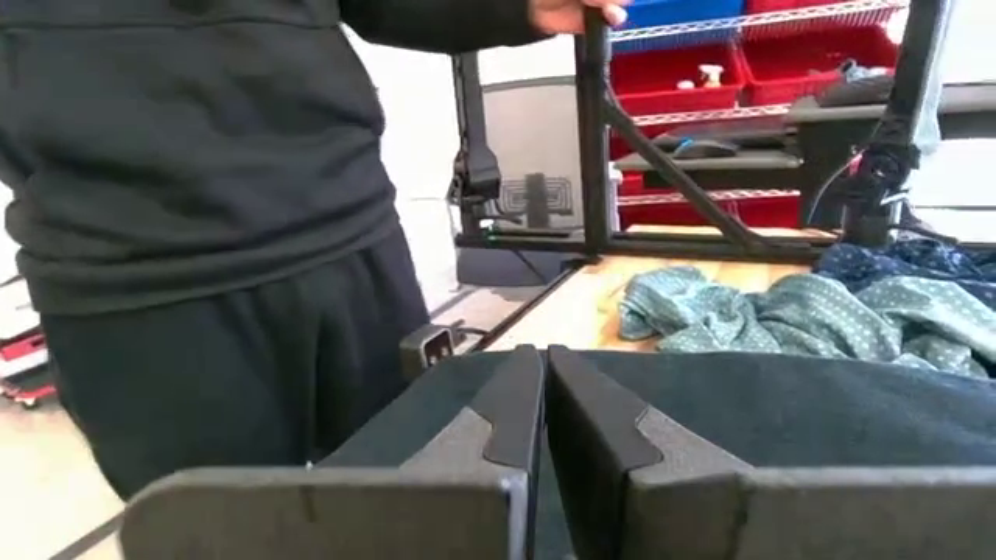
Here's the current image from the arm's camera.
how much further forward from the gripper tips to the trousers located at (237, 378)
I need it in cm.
22 centimeters.
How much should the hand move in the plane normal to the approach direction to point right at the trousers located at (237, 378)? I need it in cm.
Left 20 centimeters; down 14 centimeters.
